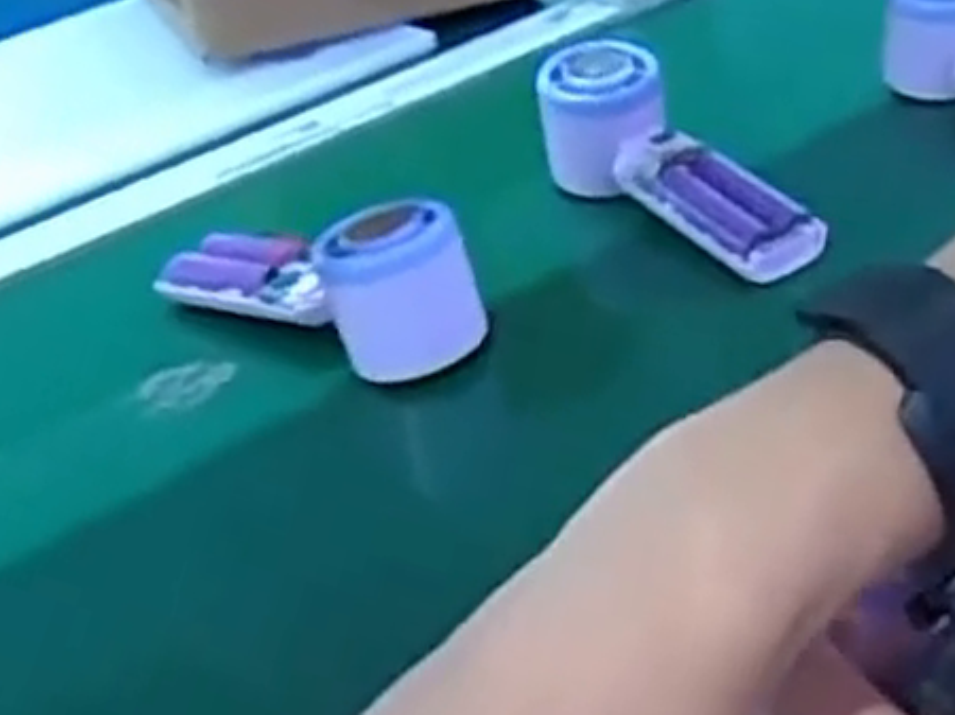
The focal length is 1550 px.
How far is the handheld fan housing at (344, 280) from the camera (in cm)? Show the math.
Edges: (156, 291), (462, 232)
Actual size ≈ 12.8 cm
Apparent size = √((462 - 156)² + (291 - 232)²) = 312 px
Distance from the camera = focal length · actual size / apparent size = 1550 · 12.8 / 312 = 63.6 cm
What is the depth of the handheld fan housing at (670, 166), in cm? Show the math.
Edges: (547, 56), (776, 282)
Actual size ≈ 14.2 cm
Apparent size = √((776 - 547)² + (282 - 56)²) = 322 px
Distance from the camera = focal length · actual size / apparent size = 1550 · 14.2 / 322 = 68.4 cm
